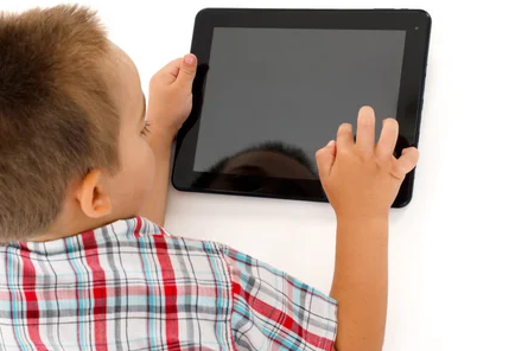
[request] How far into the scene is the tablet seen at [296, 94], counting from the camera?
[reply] 113.1 centimeters
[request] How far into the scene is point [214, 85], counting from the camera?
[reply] 117.2 centimeters
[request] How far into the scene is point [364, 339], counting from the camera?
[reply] 103.3 centimeters
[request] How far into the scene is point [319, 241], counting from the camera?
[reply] 111.6 centimeters
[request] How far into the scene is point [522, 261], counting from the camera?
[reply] 104.0 centimeters
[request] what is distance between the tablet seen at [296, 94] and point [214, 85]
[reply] 9.3 centimeters
